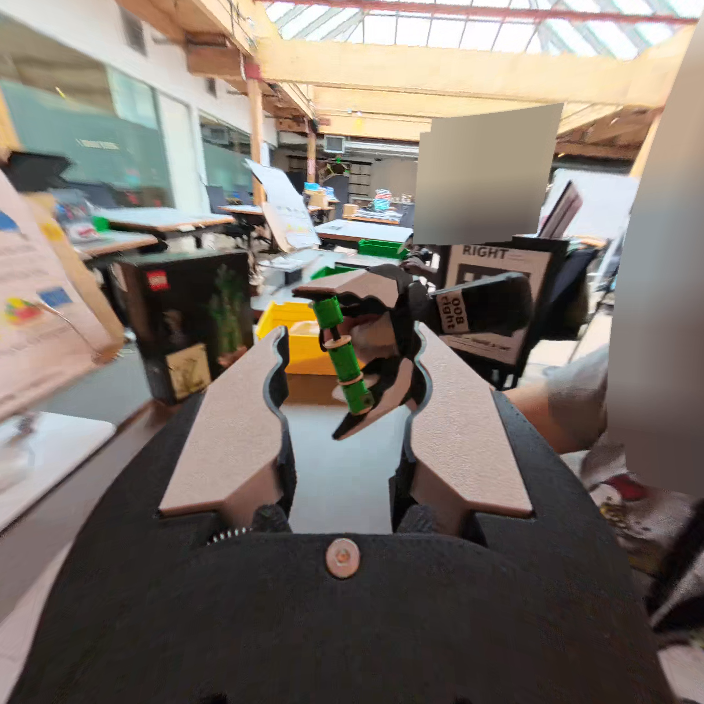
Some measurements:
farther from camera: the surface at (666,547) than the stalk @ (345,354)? Yes.
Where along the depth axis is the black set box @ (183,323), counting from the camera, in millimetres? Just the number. 470
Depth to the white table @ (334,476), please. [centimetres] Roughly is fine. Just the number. 44
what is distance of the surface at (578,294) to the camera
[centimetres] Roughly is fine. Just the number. 110
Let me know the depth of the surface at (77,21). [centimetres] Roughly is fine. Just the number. 359
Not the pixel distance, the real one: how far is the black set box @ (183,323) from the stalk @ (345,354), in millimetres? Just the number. 394
